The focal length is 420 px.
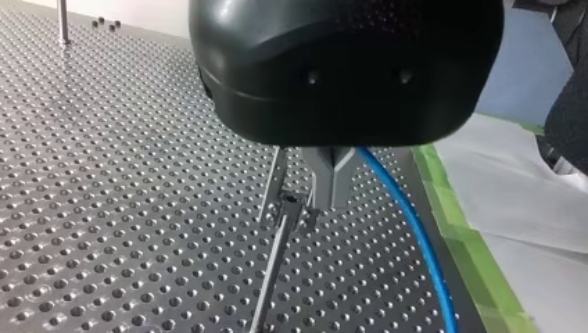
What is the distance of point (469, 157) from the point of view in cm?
66.6

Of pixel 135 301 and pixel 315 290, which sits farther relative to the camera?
pixel 315 290

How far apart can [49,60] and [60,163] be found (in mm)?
264

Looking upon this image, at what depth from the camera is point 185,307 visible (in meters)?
0.305

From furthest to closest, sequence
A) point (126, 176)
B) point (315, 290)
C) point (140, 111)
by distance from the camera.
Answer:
point (140, 111), point (126, 176), point (315, 290)

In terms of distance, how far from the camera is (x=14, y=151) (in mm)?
405

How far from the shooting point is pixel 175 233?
0.365m

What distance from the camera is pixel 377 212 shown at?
46.6cm

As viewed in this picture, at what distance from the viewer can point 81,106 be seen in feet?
1.663

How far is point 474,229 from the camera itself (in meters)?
0.484

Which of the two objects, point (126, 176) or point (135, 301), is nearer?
point (135, 301)

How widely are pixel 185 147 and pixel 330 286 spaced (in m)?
0.239

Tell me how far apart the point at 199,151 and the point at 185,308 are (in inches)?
8.76

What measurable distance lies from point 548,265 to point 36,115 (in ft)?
1.917

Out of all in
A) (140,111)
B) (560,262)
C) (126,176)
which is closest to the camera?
(126,176)

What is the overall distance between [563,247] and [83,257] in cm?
50.9

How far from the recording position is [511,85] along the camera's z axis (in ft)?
3.237

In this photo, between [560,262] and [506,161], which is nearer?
[560,262]

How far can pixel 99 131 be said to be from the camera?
0.472 meters

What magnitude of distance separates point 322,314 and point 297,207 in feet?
0.442

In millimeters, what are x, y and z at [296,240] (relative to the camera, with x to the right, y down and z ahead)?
(-3, 58, 397)

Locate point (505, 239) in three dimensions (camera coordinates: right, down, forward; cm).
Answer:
(23.6, 6.8, 48.3)

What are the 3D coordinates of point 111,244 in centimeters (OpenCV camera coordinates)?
(-14.9, 5.2, 33.7)
